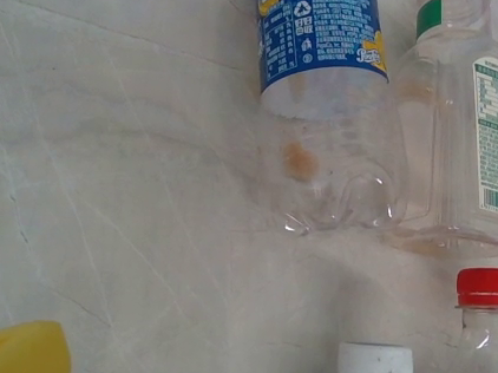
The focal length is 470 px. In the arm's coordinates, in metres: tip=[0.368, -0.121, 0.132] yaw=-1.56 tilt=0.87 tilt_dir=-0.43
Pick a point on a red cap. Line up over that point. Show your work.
Red cap: at (482, 286)
Where the gripper would land: (174, 331)
Offset right in the picture: about 0.128 m
Offset up in the picture: about 0.018 m
Picture right, in the arm's axes = (cos(yaw), sin(yaw)) = (cos(-1.56), sin(-1.56)) = (0.011, -1.000)
Picture up, in the arm's axes = (-sin(yaw), cos(yaw)) = (1.000, 0.011)
Move = offset right * picture right + offset up * picture up = 0.128 * (0.011, -1.000) + 0.018 * (1.000, 0.011) = (0.019, -0.128) m
Target = tip + move = (0.368, -0.121) + (0.019, -0.128) = (0.387, -0.249) m
Distance to move = sqrt(0.019^2 + (-0.128)^2) = 0.129 m
Lined up before the move (within 0.02 m)? 0.129 >= 0.02, so no
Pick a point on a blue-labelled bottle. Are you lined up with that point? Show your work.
Blue-labelled bottle: at (332, 150)
Where the gripper would land: (174, 331)
Offset right in the picture: about 0.043 m
Offset up in the picture: about 0.066 m
Picture right, in the arm's axes = (cos(yaw), sin(yaw)) = (cos(-1.56), sin(-1.56)) = (0.011, -1.000)
Picture up, in the arm's axes = (-sin(yaw), cos(yaw)) = (1.000, 0.011)
Move = offset right * picture right + offset up * picture up = 0.043 * (0.011, -1.000) + 0.066 * (1.000, 0.011) = (0.066, -0.042) m
Target = tip + move = (0.368, -0.121) + (0.066, -0.042) = (0.434, -0.163) m
Distance to move = sqrt(0.066^2 + (-0.042)^2) = 0.078 m
Lined up (within 0.02 m)? 0.078 >= 0.02, so no
